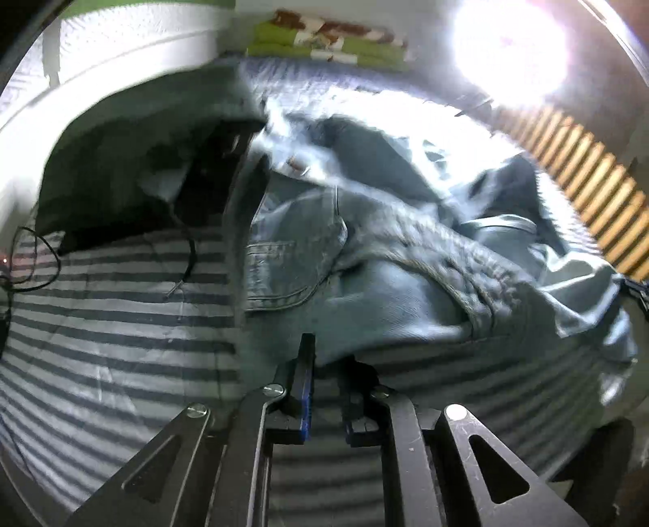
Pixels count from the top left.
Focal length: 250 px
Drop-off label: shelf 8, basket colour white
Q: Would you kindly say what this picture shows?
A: A black two-jawed gripper is held over a striped cloth surface with a crumpled denim garment and a dark garment on it.
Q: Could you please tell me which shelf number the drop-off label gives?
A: The label gives shelf 8.
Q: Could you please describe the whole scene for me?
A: A rumpled denim garment and a dark garment lie on a grey and white striped cloth, with black gripper jaws reaching in from the bottom. Behind them are some folded green and brown fabric and a bright light, with yellowish slats to the right. Thin dark cables are visible on the left.
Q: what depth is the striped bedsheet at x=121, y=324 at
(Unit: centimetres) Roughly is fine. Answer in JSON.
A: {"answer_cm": 15}
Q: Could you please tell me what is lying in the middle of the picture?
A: It is a crumpled blue denim garment.
